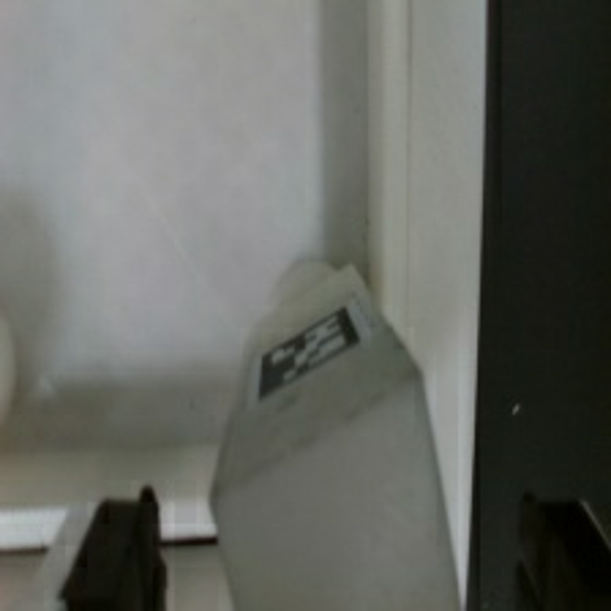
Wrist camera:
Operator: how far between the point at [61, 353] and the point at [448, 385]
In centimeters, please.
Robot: 12 cm or so.
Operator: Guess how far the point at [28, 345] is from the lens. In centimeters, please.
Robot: I'd estimate 14 cm.
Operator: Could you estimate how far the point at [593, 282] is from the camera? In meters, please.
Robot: Looks like 0.15 m.
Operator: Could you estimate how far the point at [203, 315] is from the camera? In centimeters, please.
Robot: Roughly 14 cm from the viewpoint.
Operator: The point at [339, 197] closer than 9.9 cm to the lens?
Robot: no
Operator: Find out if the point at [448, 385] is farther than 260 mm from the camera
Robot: no
